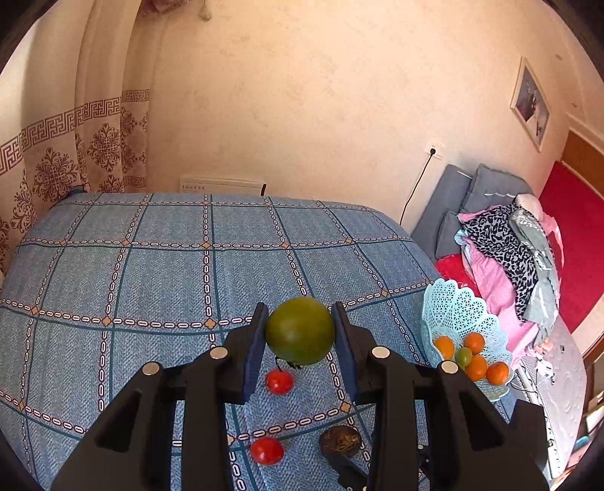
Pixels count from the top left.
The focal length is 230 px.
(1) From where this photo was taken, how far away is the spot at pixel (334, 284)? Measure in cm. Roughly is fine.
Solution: The distance between the lens and the spot at pixel (334, 284) is 34 cm.
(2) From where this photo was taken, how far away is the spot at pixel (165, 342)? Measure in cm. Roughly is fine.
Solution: The distance between the lens and the spot at pixel (165, 342) is 20 cm.
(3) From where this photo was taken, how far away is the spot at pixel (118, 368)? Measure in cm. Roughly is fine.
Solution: The distance between the lens and the spot at pixel (118, 368) is 15 cm.
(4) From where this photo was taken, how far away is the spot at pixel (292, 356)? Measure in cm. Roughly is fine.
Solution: The distance between the lens and the spot at pixel (292, 356) is 10 cm.
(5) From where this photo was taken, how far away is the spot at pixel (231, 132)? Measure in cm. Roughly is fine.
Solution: The distance between the lens and the spot at pixel (231, 132) is 88 cm.
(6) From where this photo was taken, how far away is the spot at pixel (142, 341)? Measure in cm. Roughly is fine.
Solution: The distance between the lens and the spot at pixel (142, 341) is 19 cm.
